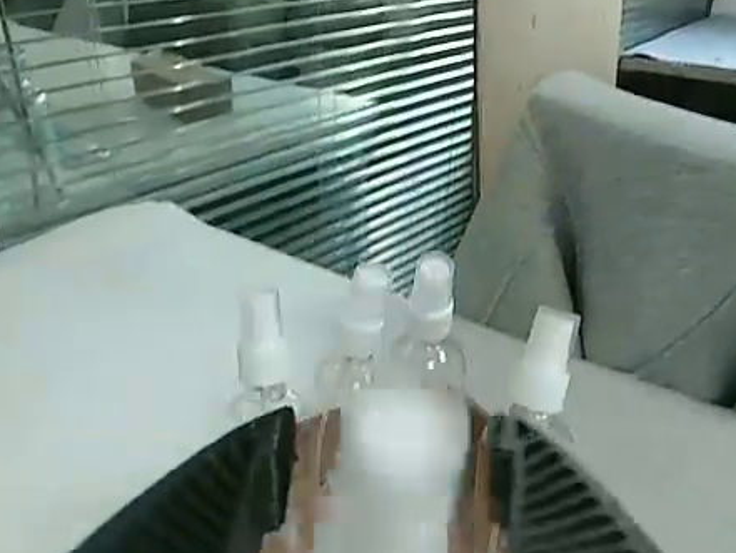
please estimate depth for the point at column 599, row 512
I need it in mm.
about 97 mm
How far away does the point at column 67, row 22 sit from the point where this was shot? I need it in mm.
about 793 mm
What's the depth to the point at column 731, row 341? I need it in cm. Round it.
about 46 cm
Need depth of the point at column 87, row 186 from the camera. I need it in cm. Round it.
about 86 cm
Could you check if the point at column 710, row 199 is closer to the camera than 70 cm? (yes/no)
yes
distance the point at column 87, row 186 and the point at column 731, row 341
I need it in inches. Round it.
about 27 in
